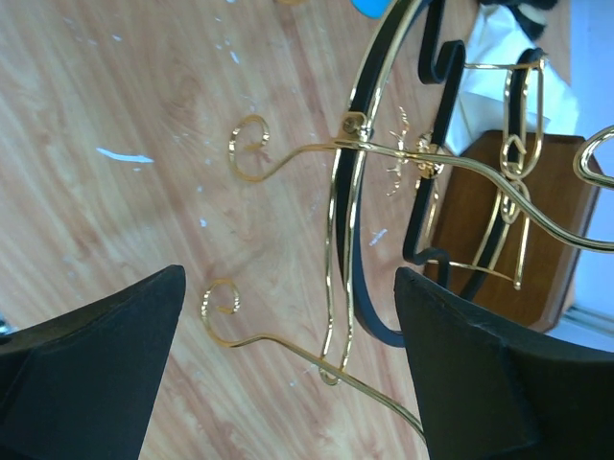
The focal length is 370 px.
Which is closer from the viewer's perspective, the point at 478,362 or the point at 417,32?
the point at 478,362

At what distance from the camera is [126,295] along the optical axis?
0.353 ft

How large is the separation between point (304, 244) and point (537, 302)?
228 millimetres

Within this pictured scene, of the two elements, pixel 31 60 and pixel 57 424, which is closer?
pixel 57 424

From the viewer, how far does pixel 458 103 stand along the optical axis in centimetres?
39.5

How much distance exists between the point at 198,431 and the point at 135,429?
0.248 meters

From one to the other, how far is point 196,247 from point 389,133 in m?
0.216

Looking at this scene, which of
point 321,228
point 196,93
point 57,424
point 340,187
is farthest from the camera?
point 321,228

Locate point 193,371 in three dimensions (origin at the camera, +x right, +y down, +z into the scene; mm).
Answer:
(-92, 119, 307)

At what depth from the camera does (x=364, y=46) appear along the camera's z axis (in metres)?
0.334

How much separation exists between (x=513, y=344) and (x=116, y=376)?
0.094 m

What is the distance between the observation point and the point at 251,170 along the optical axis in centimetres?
30.0

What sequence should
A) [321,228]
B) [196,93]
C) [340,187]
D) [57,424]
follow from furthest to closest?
[321,228]
[196,93]
[340,187]
[57,424]

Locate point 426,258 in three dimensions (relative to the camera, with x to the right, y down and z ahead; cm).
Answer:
(8.8, 2.2, 26.7)

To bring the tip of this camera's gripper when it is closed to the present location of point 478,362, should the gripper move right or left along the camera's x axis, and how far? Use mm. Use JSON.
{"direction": "right", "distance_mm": 43}

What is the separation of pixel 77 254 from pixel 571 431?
26.8cm

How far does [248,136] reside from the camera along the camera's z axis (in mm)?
293

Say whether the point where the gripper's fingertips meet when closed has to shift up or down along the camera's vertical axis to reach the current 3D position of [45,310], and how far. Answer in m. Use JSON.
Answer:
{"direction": "down", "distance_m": 0.035}

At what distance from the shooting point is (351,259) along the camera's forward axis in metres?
0.192

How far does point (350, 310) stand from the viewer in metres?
0.204

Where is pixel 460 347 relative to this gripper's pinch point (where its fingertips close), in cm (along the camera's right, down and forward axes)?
(4.3, 0.9, -6.2)

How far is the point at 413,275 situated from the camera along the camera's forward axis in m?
0.129

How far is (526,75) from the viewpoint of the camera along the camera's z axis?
0.319 metres

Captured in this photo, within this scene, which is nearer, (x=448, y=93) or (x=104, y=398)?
(x=104, y=398)

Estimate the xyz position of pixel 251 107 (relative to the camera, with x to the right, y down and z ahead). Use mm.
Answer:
(-41, -93, 289)

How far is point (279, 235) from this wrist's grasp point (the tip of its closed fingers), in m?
0.178

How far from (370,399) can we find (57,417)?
420 mm
